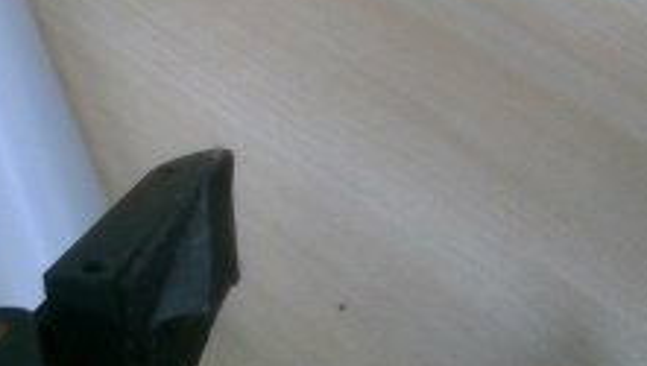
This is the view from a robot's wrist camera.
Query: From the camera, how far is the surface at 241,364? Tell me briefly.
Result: I'd estimate 0.129 m.
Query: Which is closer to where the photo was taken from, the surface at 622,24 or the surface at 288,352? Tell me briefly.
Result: Looks like the surface at 288,352.
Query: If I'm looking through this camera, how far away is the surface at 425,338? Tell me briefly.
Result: 0.127 m.
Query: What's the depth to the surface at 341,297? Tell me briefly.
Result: The camera is 0.131 m from the surface at 341,297.
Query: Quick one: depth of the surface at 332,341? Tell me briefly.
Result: Approximately 0.128 m.
